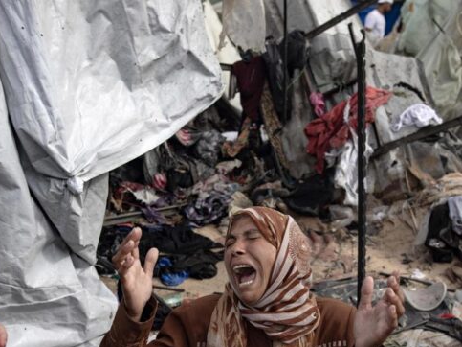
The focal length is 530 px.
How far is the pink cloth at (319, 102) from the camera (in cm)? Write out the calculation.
Edge pixels: (312, 91), (321, 116)
Actual size ≈ 39.5 cm
Size in the image = √((321 - 312)² + (116 - 91)²) = 27 px
Depth = focal length · actual size / size in the image = 530 · 39.5 / 27 = 775.4 cm
